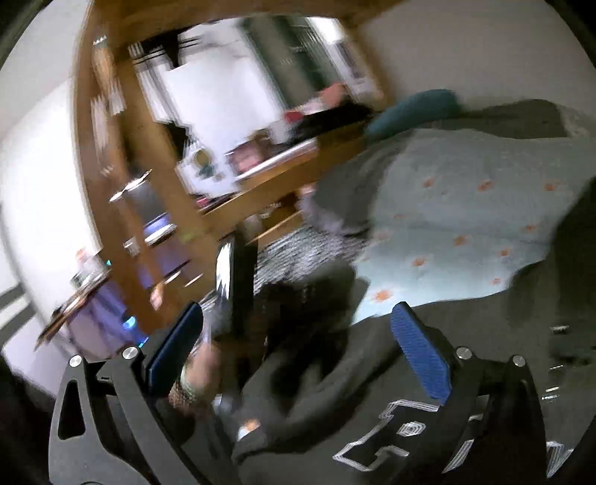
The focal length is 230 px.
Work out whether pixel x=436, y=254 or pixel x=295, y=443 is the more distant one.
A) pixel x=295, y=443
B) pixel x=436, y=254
B
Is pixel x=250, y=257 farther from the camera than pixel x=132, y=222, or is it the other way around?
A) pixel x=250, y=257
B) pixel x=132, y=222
B
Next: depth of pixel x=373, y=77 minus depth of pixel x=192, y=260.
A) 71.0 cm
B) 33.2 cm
B
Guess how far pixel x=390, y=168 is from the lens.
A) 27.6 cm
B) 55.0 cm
B
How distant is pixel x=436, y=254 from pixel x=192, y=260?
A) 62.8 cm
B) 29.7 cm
A
